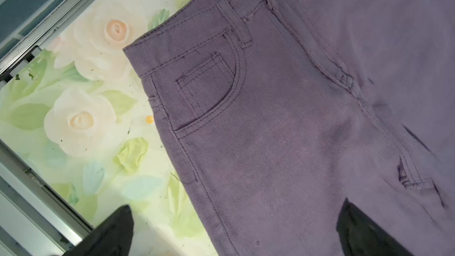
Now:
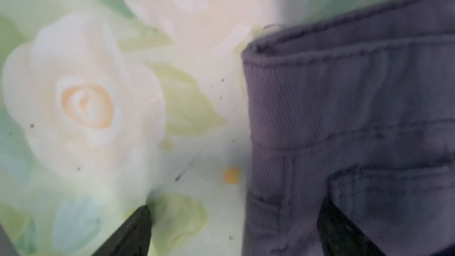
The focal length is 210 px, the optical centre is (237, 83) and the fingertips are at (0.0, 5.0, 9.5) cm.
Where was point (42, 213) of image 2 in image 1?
[76, 178]
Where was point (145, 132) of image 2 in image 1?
[108, 120]
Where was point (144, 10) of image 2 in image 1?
[91, 76]
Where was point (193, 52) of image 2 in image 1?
[114, 81]
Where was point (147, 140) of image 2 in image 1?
[110, 123]
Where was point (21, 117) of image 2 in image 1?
[55, 139]
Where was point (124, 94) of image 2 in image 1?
[94, 109]
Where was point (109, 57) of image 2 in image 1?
[84, 98]
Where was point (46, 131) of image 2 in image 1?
[67, 139]
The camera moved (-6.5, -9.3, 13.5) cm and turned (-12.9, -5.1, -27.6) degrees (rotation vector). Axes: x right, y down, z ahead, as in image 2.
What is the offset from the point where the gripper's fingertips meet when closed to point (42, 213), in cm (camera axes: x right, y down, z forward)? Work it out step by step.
Match in image 1: (76, 178)
Lens distortion: small
Corrected for the turn = (76, 178) rotated by (12.9, 5.1, 27.6) degrees = (96, 52)
Parallax in y = 52 - 213 = -161 px
Pixels from centre = 52 - 83 = -31 px
Depth = (focal length · move down - pixels from centre · move ahead) / parallax = (210 · (-9.3) - (-31) · 13.5) / (-161) = (-1953 - (-418.5)) / (-161) = -1534.5 / (-161) = 9.5 cm
Right of the camera ≈ -8.8 cm
Down from the camera ≈ 5.5 cm
From the fingertips = (right, down, depth) - fingertips = (-8.8, 5.5, 9.5) - (0.0, 5.0, 9.5) = (-8.8, 0.5, 0.0) cm
Between the fingers? no
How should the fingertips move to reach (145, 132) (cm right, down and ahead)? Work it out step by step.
Match in image 1: (108, 120)
Lens distortion: small
Corrected for the turn = (108, 120) rotated by (12.9, 5.1, 27.6) degrees = (139, 16)
Parallax in y = 16 - 132 = -116 px
Pixels from centre = 16 - 83 = -67 px
Depth = (focal length · move down - pixels from centre · move ahead) / parallax = (210 · (-9.3) - (-67) · 13.5) / (-116) = (-1953 - (-904.5)) / (-116) = -1048.5 / (-116) = 9.0 cm
Right of the camera = (x - centre x) · depth / focal length = (145 - 237) · 9.0 / 210 = -3.9 cm
Down from the camera = (y - centre y) · depth / focal length = (132 - 83) · 9.0 / 210 = 2.1 cm
From the fingertips = (right, down, depth) - fingertips = (-3.9, 2.1, 9.0) - (0.0, 5.0, 9.5) = (-3.9, -2.9, -0.5) cm
Between the fingers? no
